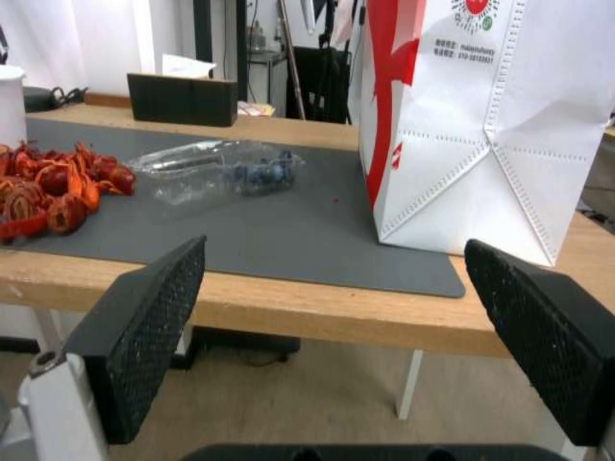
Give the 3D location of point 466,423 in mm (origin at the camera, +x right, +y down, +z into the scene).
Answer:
(582, 534, 1143)

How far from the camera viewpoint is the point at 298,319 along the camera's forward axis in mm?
263

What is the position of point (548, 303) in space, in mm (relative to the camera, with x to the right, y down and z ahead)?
(63, 14, 81)

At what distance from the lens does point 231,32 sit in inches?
51.30

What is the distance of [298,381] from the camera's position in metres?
1.187

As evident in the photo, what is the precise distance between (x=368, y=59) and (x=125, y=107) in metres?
0.698

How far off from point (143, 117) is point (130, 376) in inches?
29.57

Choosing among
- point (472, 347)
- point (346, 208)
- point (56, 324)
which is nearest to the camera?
point (472, 347)

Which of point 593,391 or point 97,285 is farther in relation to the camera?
point 97,285

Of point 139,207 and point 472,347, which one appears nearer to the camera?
point 472,347

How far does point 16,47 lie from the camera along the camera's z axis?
0.796 m

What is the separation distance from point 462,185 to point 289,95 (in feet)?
8.364

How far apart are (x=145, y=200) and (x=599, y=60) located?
1.621 ft

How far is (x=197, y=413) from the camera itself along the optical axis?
1.056 meters

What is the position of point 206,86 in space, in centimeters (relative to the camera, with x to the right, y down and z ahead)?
(-23.2, -24.6, 68.7)

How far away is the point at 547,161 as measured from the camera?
312 millimetres

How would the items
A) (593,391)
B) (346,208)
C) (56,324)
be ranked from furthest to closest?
1. (56,324)
2. (346,208)
3. (593,391)

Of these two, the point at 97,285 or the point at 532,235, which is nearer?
the point at 97,285

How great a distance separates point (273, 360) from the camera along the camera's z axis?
1.242 meters

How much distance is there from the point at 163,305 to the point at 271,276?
206 mm

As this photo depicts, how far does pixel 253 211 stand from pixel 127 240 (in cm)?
14.1

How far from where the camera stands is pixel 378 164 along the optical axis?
365 mm

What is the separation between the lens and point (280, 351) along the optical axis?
4.138 feet
